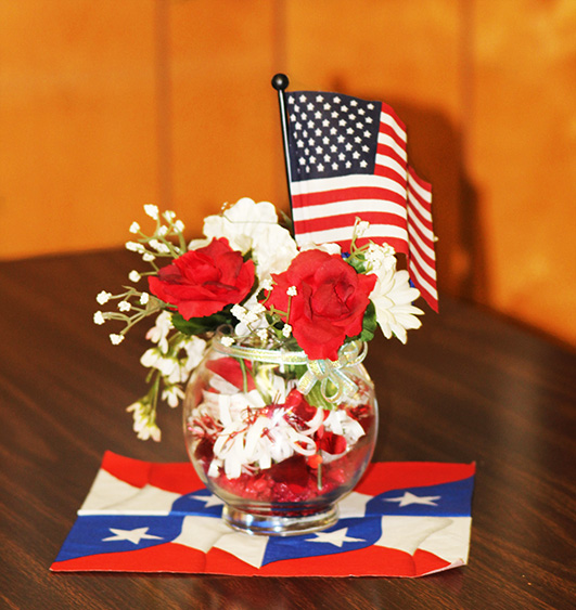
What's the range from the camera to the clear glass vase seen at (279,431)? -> The clear glass vase seen at (279,431) sits about 90.8 cm away.
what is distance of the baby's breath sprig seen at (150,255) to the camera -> 92.4 cm from the camera.
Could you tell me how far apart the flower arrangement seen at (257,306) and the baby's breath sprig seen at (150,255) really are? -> I'd say 8.8 cm.
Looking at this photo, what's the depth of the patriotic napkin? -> Somewhere near 95.1 cm.
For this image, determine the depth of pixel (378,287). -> The depth is 89.1 cm.
